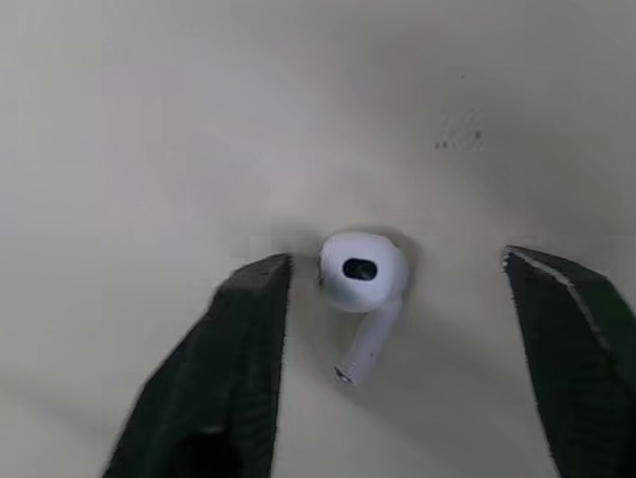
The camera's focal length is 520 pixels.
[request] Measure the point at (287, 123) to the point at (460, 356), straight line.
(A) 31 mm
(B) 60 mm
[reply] (B)
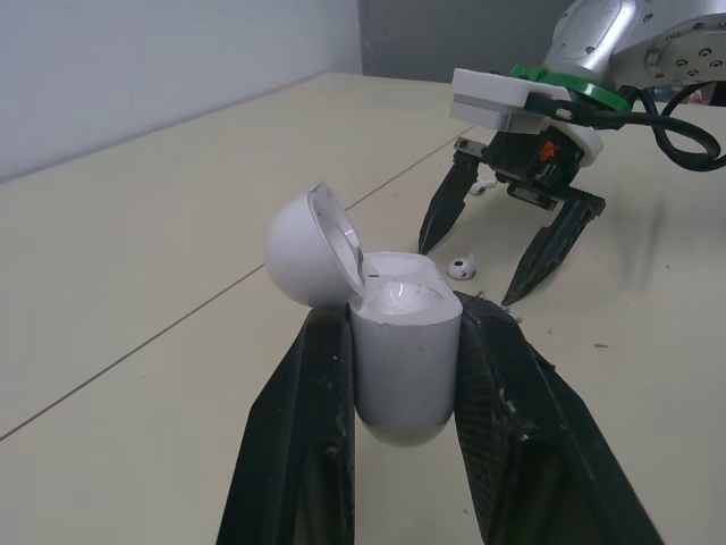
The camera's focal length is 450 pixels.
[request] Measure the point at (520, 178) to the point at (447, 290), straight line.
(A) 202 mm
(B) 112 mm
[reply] (A)
